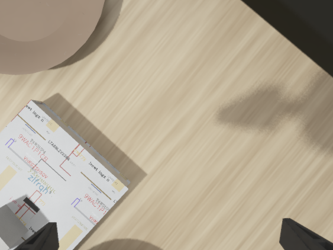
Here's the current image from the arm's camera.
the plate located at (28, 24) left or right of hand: left
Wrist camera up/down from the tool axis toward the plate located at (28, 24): up
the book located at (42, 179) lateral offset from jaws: left by 10 centimetres
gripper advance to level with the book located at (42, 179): 12 centimetres
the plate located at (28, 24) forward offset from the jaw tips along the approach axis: 18 centimetres
